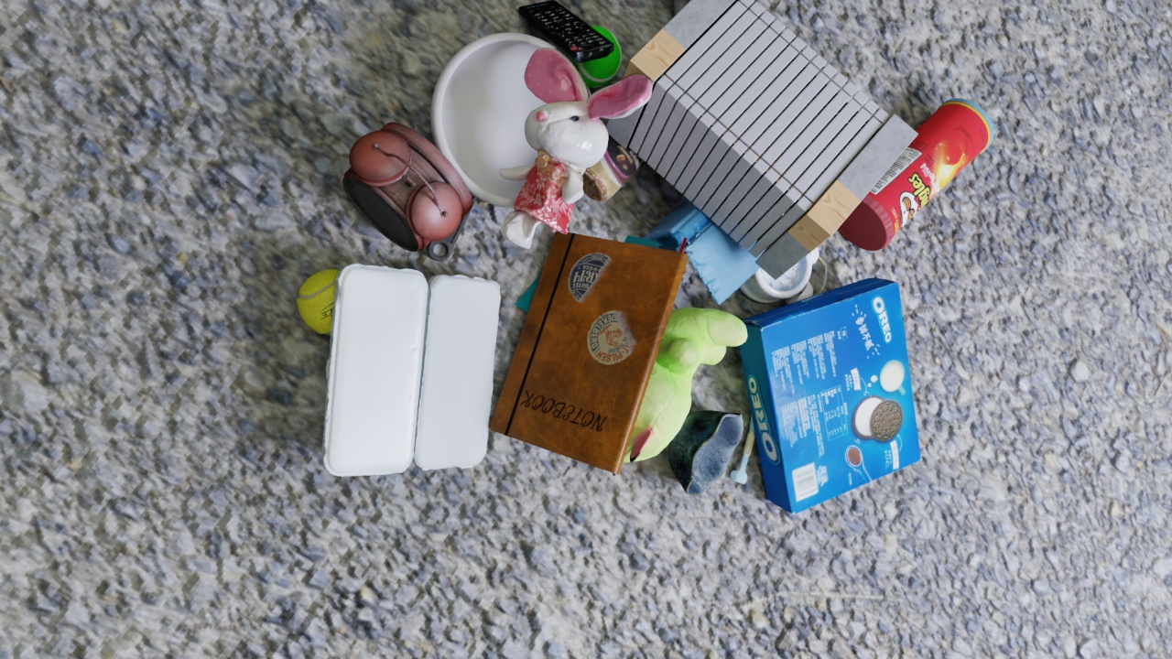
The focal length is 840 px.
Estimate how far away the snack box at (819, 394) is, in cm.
100.2
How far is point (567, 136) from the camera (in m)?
0.776
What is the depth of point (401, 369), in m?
0.830
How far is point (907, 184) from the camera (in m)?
1.006
